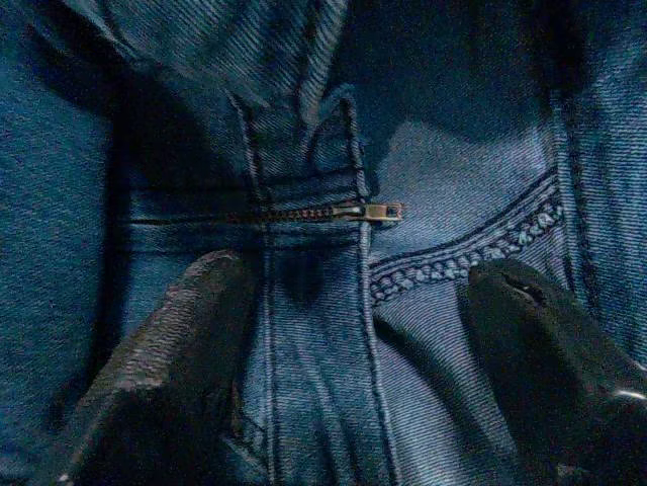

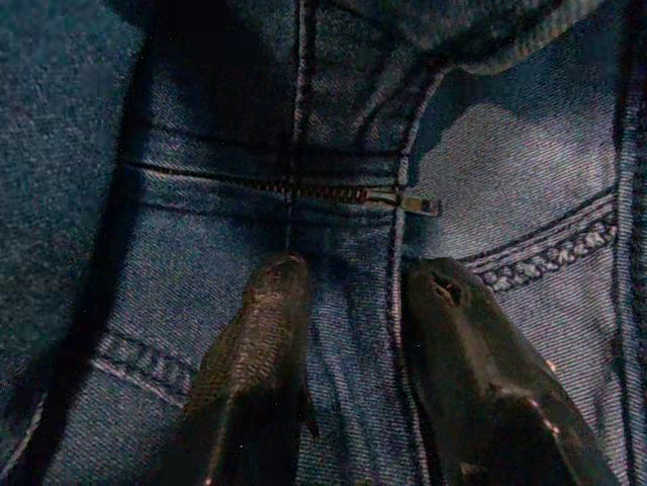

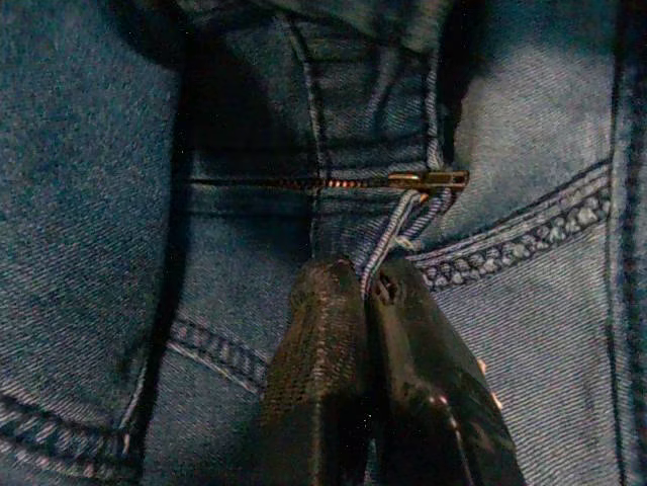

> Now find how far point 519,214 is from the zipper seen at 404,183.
~2.9 centimetres
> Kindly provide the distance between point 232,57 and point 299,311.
Best guess: 7.2 centimetres.
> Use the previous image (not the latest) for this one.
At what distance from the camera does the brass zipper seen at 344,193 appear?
9.8 centimetres.
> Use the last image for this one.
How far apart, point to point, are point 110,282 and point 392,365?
About 7.0 centimetres, straight-line.
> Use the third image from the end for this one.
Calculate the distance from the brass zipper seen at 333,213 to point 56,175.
Close to 6.3 centimetres.
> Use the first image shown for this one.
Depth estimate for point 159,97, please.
Estimated at 10.3 centimetres.
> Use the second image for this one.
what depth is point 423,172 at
Its depth is about 10.3 centimetres.
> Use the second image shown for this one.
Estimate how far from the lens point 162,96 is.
I'd estimate 9.7 centimetres.
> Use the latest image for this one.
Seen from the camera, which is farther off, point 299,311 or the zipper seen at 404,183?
Probably the zipper seen at 404,183.
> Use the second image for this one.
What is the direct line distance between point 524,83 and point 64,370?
That's roughly 13.2 centimetres.
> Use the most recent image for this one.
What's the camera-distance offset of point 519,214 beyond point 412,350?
It's 3.9 centimetres deeper.
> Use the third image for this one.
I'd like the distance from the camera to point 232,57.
Roughly 10.7 centimetres.
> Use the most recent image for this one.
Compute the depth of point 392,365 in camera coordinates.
It's roughly 6.2 centimetres from the lens.
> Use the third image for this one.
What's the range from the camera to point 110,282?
Estimated at 9.5 centimetres.
